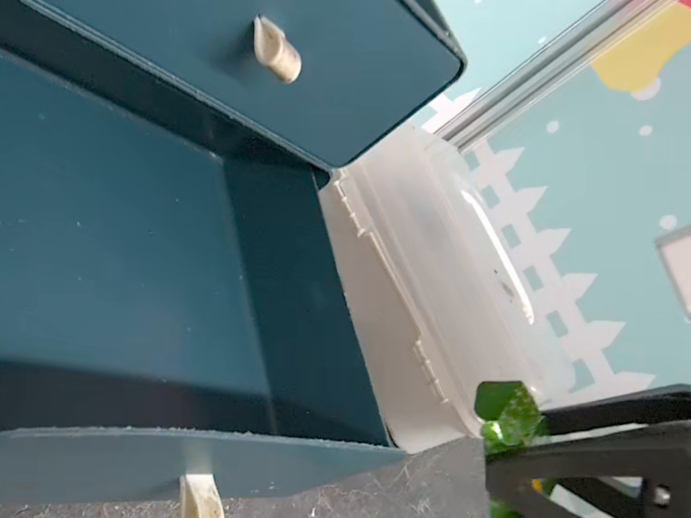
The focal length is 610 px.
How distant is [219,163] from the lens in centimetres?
36.4

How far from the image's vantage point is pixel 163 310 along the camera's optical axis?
0.891 feet

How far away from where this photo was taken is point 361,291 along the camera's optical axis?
569mm

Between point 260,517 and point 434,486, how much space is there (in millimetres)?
243

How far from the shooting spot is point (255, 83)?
252 millimetres

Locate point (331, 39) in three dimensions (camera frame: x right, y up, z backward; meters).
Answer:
(-0.009, 0.079, -0.250)

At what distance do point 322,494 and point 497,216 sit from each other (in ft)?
1.757

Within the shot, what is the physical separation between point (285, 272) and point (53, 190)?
0.411ft

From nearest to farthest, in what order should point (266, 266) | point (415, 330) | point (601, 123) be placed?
1. point (266, 266)
2. point (415, 330)
3. point (601, 123)

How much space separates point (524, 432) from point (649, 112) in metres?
0.615

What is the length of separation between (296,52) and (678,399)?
223 mm

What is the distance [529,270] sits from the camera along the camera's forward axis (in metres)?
0.847

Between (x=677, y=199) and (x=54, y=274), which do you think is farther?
(x=677, y=199)

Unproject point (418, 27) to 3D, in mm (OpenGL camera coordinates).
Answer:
(25, 85, -265)

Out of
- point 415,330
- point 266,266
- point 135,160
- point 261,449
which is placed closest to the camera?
point 261,449

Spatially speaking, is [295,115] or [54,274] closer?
[54,274]

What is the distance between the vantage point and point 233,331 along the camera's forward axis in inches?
12.15

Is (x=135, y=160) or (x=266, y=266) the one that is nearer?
(x=135, y=160)

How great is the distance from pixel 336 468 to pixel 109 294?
0.118 metres

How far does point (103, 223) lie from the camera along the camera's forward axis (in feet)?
0.866

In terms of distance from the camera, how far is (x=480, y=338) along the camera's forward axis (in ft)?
1.713

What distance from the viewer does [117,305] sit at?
0.250 metres

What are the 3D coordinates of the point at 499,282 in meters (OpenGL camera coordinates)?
(0.117, -0.020, -0.547)
